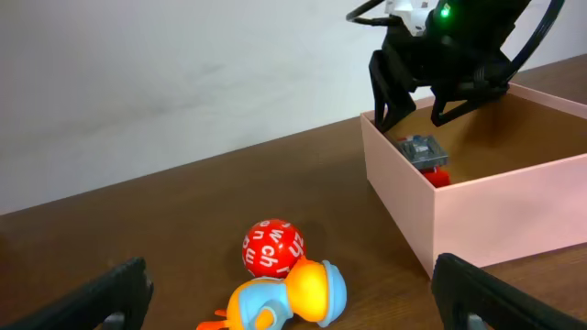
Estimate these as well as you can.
<question>I need the distance between the fingertips and the orange-and-blue duck toy. Report lengths in m.</question>
<answer>0.168 m</answer>
<question>Determine whether the ball is positioned to the right of the gripper in the frame.</question>
<answer>Nope</answer>
<question>How far ahead of the fingertips, along the approach axis, is the ball? Report lengths in m.</question>
<answer>0.153 m</answer>
